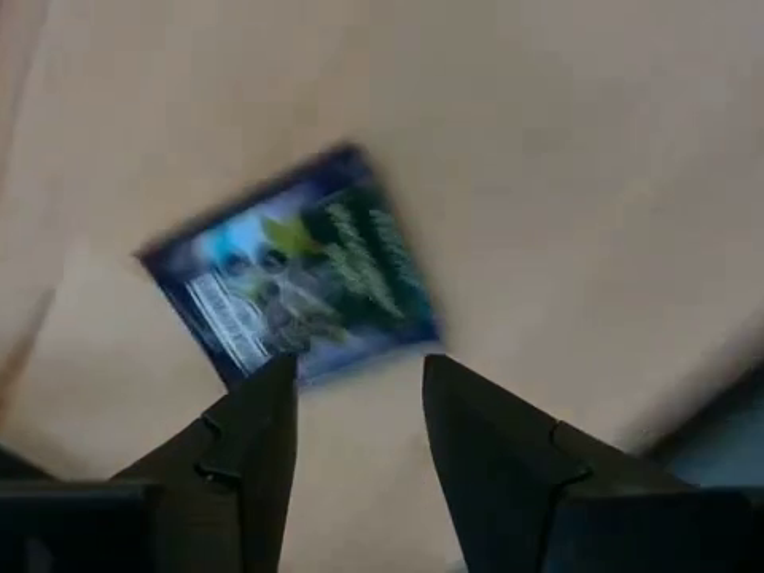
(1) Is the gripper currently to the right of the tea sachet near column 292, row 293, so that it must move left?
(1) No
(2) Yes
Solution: 2
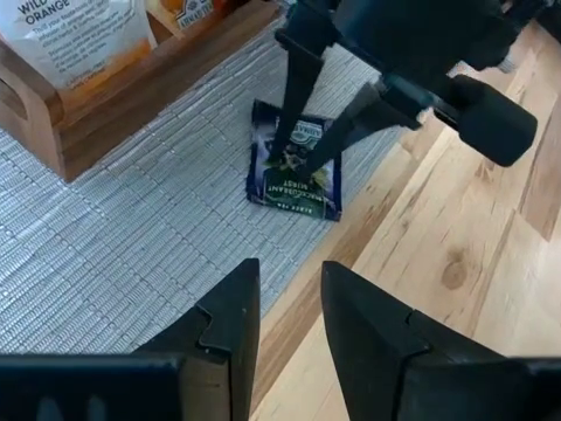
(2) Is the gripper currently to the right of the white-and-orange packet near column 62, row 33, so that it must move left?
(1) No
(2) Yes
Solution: 2
